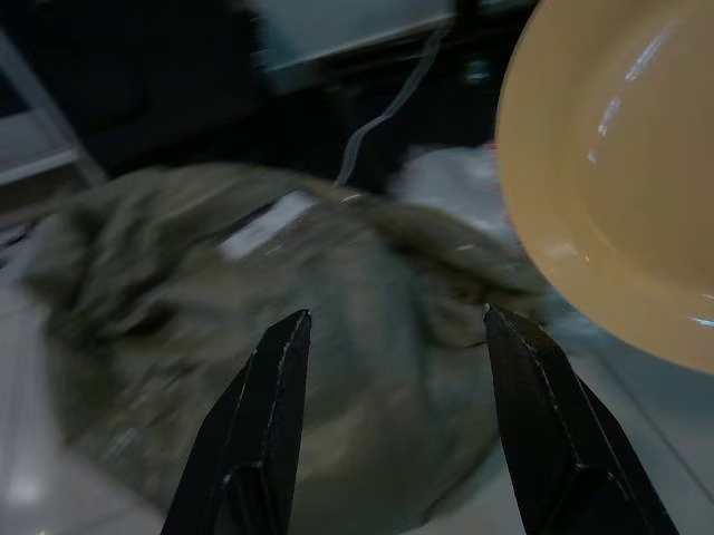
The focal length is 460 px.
Depth of point (547, 387) from the viewer?
8.1 centimetres
What is the distance between point (601, 506) and point (547, 387), measured point to point?
1.9 centimetres
In this image, is point (691, 289) over 52 centimetres away from the camera? Answer yes or no.
no
